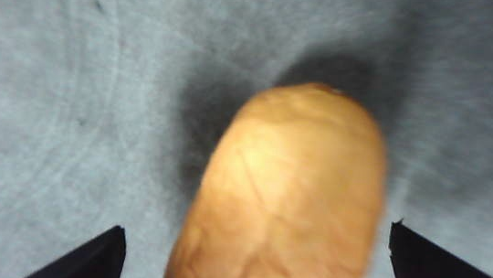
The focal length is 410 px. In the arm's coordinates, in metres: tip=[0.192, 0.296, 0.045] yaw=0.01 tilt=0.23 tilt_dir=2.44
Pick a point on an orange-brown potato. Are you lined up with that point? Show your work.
Orange-brown potato: pixel (277, 233)
Spot straight below the gripper: (260, 238)
Error right in the image ≈ 0.007 m
Error up in the image ≈ 0.013 m
Image right, in the arm's axes = (cos(yaw), sin(yaw)) = (cos(0.01), sin(0.01)) = (1.000, 0.010)
Image up, in the arm's axes = (-sin(yaw), cos(yaw)) = (-0.010, 1.000)
Move = error right × image right + error up × image up = 0.007 × (1.000, 0.010) + 0.013 × (-0.010, 1.000) = (0.007, 0.013) m
Goal = tip + move = (0.192, 0.296) + (0.007, 0.013) = (0.199, 0.309) m
Distance to move = √(0.007² + 0.013²) = 0.015 m
Lined up (within 0.02 m)? 0.015 < 0.02, so yes
